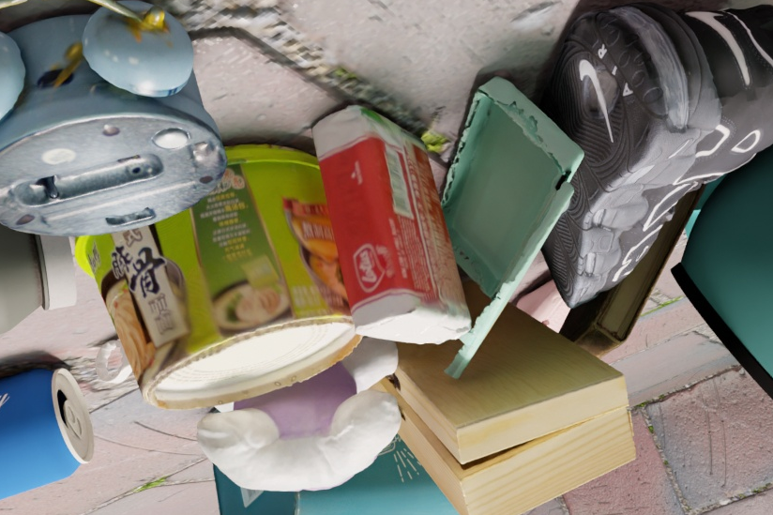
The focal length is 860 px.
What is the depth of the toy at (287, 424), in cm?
58.7
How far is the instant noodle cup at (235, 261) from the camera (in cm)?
46.0
